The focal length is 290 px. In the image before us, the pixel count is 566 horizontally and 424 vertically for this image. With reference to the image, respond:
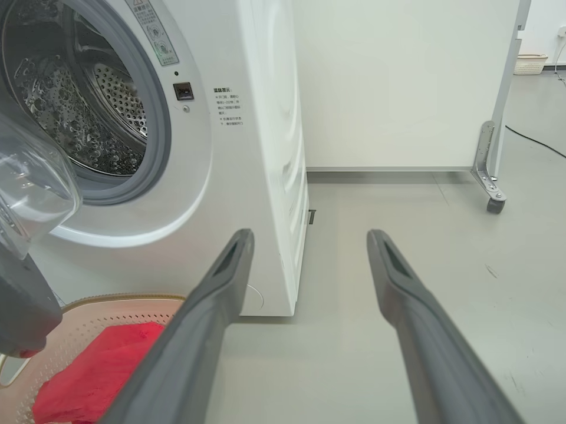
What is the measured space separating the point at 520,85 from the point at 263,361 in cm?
242.5

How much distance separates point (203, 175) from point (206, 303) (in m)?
0.361

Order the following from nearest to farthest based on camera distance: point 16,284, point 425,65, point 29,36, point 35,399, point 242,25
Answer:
point 16,284 → point 242,25 → point 35,399 → point 29,36 → point 425,65

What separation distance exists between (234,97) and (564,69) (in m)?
3.069

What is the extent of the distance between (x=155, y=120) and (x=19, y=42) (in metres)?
0.329

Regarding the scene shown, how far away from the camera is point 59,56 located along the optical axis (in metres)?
0.634

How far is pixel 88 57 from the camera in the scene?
680mm

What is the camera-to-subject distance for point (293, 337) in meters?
0.557

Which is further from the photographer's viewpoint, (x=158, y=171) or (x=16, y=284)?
(x=158, y=171)

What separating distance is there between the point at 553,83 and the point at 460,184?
1.736m

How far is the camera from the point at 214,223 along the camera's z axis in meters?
0.445

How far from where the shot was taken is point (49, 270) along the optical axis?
564 mm

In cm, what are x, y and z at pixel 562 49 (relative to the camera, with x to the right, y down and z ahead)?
(236.9, -138.0, 223.6)

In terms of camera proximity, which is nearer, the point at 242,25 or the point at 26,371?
the point at 242,25

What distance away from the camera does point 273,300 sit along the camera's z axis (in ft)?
1.766

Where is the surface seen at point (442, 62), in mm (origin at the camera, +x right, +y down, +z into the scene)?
(424, -398, 743)

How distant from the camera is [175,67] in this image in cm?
33.9

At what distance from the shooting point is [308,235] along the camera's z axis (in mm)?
813

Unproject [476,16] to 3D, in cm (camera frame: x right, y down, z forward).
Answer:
(47.2, -47.8, 66.7)

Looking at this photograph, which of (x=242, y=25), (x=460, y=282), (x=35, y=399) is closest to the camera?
(x=242, y=25)

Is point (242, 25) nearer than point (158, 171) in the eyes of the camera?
Yes

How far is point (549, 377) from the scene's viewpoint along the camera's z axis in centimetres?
43.6

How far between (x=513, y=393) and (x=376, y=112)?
2.396 ft
